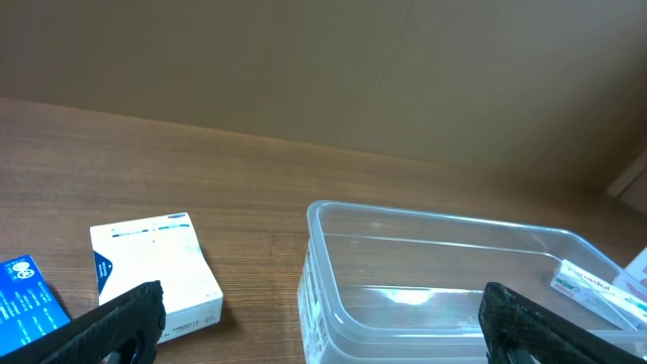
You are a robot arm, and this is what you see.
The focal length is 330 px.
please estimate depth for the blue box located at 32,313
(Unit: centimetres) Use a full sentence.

Looking through the camera, the blue box located at 32,313 is about 20.8 cm away.

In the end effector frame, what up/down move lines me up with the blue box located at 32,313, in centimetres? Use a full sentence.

The vertical component of the blue box located at 32,313's offset from the gripper axis, in the wrist image, is 9.5 cm down.

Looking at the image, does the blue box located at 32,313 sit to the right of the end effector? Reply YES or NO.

NO

